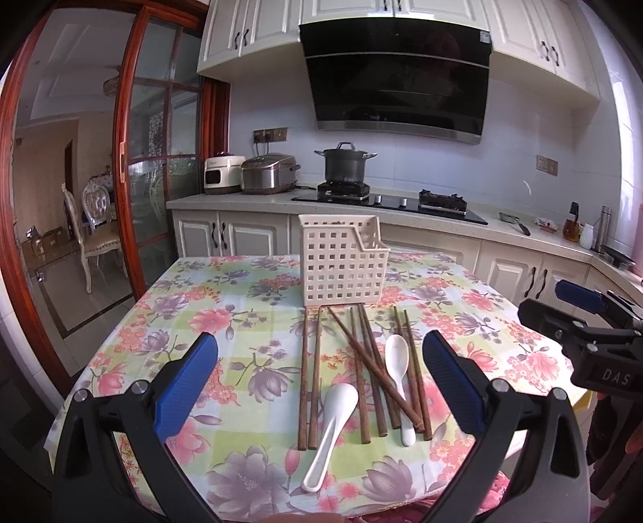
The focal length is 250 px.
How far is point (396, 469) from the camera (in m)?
0.164
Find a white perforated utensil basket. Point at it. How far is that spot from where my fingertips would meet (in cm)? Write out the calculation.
Where the fingertips would meet: pixel (319, 329), depth ~ 13.1 cm
White perforated utensil basket: pixel (345, 256), depth ~ 39.7 cm
Forward = object depth - fingertip depth = 39.7 - 13.1 = 26.6 cm
Right of the fingertips ~ 4.0 cm
Down from the fingertips ~ -4.8 cm
Straight-line distance = sqrt(forward**2 + right**2 + down**2) = sqrt(26.6**2 + 4.0**2 + (-4.8)**2) = 27.3 cm
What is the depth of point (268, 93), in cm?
133.5
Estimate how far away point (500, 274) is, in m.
0.756
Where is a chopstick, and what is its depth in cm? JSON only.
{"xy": [365, 429], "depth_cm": 20.8}
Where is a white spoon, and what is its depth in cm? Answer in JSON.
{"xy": [340, 402], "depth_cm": 23.3}
